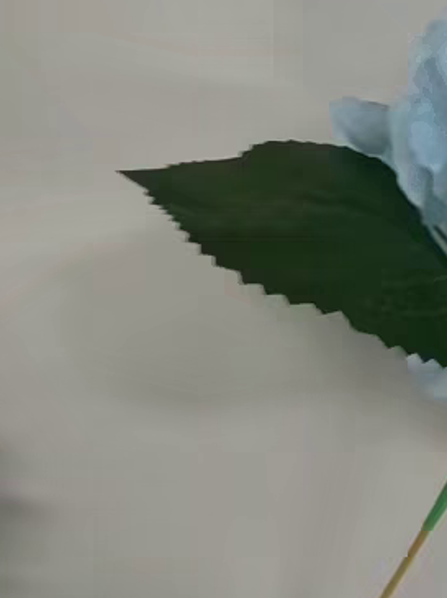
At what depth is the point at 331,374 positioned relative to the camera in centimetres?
23.3

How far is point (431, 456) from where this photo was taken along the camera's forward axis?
23.0 cm

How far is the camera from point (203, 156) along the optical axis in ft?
0.775

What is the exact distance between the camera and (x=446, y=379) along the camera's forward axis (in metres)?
0.227

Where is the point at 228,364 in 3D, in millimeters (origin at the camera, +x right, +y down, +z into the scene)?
(2, 24, 238)

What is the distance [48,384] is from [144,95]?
11.2 cm

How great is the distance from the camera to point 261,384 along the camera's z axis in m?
0.237

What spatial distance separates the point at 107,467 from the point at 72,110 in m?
0.133

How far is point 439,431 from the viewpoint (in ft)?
0.752

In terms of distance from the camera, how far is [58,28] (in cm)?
24.1

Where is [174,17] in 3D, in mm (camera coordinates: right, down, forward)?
(-17, -99, 236)

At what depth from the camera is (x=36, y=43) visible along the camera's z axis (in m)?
0.242

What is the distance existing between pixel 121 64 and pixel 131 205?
0.163 ft

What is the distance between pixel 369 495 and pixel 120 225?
13.6 centimetres

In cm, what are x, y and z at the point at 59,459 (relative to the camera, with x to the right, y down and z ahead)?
(-6.3, 6.2, 24.8)

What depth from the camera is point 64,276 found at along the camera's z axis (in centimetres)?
24.5

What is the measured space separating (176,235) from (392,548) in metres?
0.142

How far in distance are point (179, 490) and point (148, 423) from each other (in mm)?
28
